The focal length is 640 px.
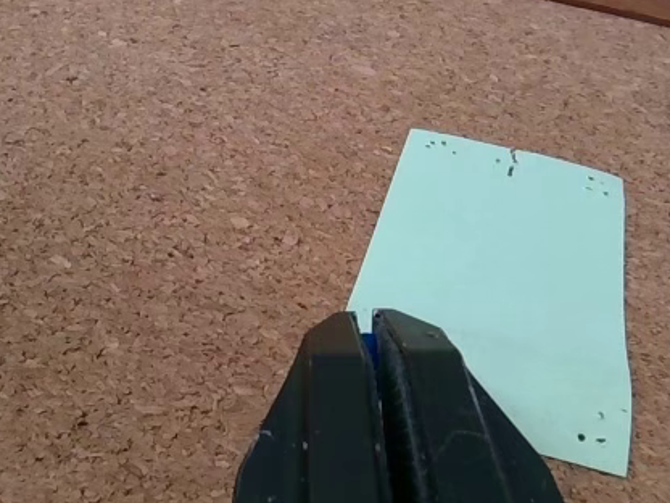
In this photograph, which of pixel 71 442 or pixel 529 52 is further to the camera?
pixel 529 52

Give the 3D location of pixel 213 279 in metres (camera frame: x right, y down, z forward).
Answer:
(-0.023, 0.005, 0.120)

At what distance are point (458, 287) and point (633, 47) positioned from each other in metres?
0.112

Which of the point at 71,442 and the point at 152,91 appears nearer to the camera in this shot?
the point at 71,442

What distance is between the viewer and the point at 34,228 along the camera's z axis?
0.124 meters

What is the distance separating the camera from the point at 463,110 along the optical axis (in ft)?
0.533

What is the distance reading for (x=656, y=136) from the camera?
16.2 centimetres

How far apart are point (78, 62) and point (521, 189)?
116 mm

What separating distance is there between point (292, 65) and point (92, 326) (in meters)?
0.092

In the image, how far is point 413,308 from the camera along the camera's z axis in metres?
0.119

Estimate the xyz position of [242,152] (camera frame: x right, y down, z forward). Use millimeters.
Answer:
(-21, -22, 144)

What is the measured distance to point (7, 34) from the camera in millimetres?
169

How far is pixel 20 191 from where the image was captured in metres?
0.131

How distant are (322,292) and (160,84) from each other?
7.6cm

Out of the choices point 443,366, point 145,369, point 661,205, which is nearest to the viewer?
point 443,366

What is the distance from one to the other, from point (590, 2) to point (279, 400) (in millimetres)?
178

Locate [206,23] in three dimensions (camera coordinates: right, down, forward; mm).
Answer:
(-36, -65, 180)

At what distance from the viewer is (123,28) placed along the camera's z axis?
17.5 centimetres

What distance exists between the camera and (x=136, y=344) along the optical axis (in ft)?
0.357

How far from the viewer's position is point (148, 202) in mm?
132

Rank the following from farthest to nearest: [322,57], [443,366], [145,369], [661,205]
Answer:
[322,57]
[661,205]
[145,369]
[443,366]

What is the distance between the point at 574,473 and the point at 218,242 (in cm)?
7.6

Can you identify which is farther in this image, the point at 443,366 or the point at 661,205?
the point at 661,205
